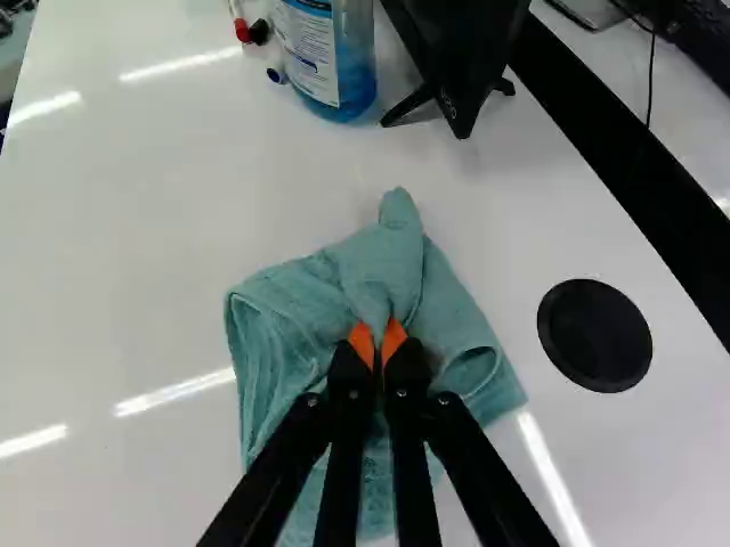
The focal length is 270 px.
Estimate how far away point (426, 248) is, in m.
0.20
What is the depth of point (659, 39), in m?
0.33
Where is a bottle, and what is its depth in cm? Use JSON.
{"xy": [325, 37], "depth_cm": 21.3}
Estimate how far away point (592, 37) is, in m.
0.33
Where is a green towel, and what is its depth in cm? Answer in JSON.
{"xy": [290, 312], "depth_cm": 17.5}
